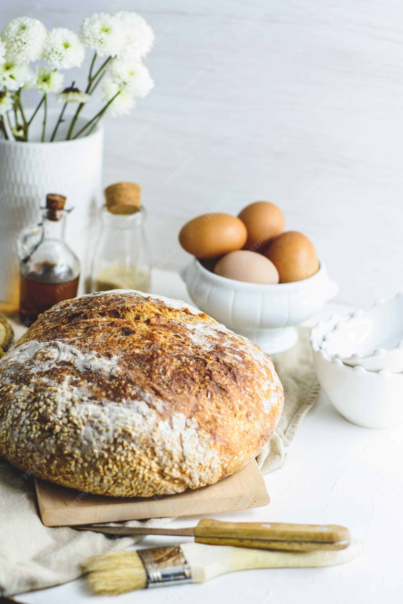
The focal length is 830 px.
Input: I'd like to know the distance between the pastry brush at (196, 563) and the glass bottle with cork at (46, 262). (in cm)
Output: ~34.7 centimetres
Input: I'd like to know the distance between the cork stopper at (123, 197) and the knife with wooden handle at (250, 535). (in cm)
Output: ~38.6 centimetres
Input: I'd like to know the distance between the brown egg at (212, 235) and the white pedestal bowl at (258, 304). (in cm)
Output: ~7.7 centimetres
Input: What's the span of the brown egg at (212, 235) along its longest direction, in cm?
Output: ~6.3 centimetres
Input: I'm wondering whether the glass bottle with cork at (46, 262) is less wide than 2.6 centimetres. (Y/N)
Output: N
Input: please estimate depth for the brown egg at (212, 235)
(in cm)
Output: ~76.2 centimetres
